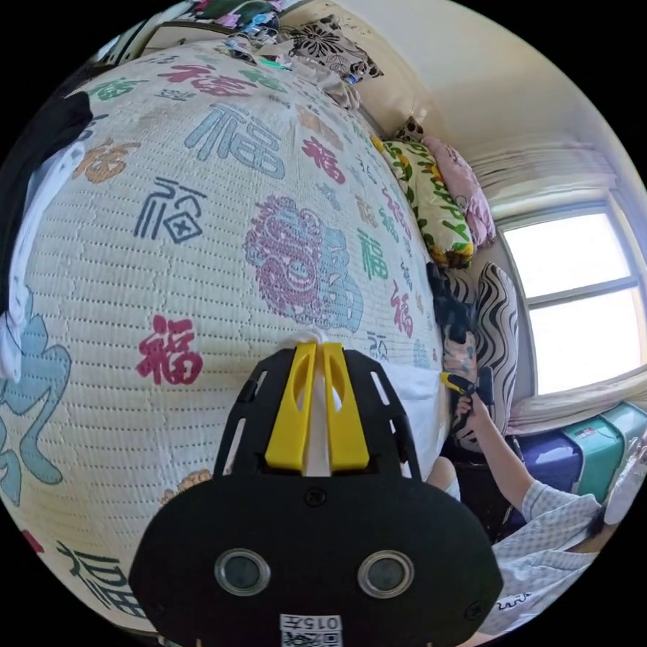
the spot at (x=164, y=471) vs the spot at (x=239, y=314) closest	The spot at (x=164, y=471).
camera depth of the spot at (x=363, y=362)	0.103 meters.
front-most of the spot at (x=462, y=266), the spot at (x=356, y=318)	The spot at (x=356, y=318).
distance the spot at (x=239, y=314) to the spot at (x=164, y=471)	0.130 meters.
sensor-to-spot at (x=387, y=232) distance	0.446 meters.
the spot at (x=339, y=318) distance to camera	0.244 meters.
